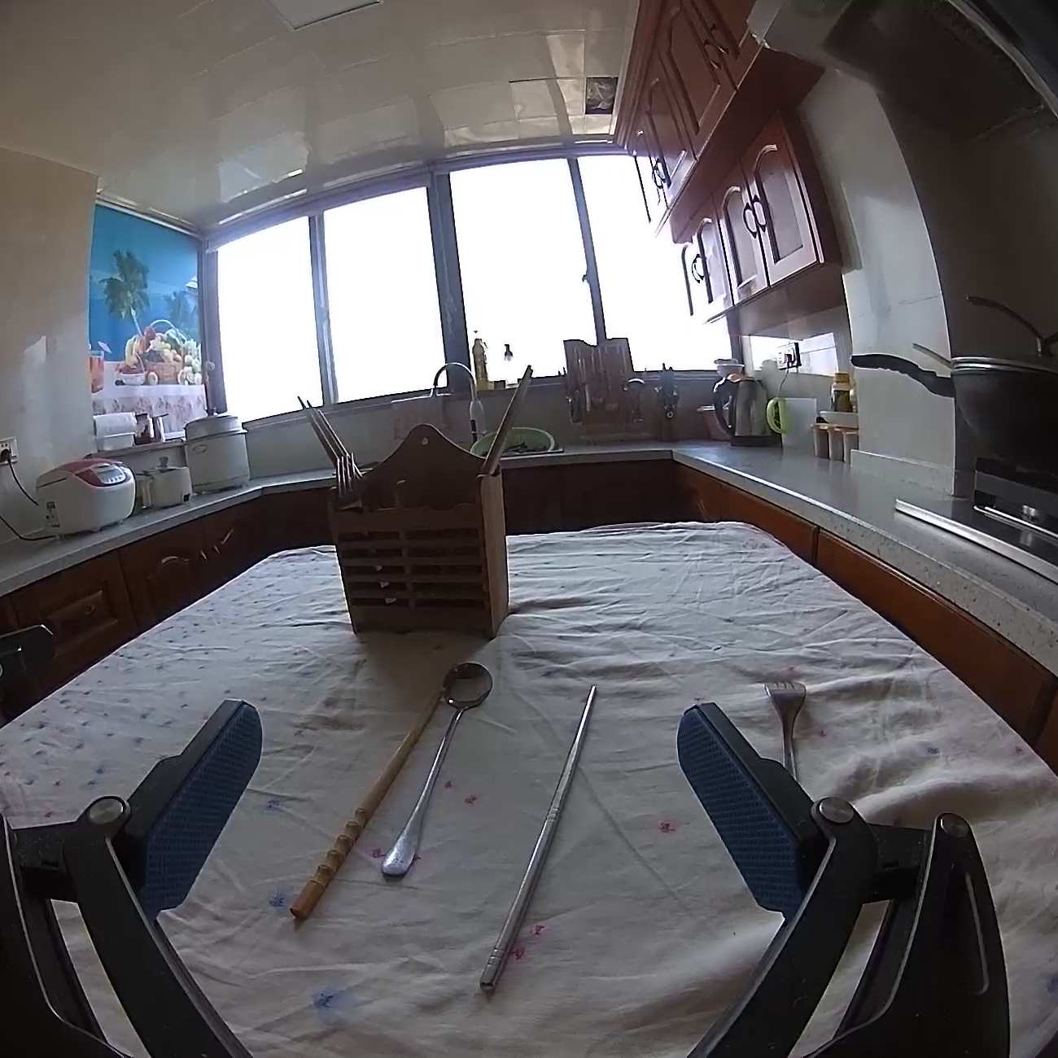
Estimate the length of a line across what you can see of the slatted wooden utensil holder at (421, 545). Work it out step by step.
True size ≈ 19.1 cm
Opposite edges: (412, 428), (422, 629)
Size in the image = √((422 − 412)² + (629 − 428)²) = 201 px
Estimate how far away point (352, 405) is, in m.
2.265
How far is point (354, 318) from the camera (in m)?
2.232
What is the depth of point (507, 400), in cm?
200.1
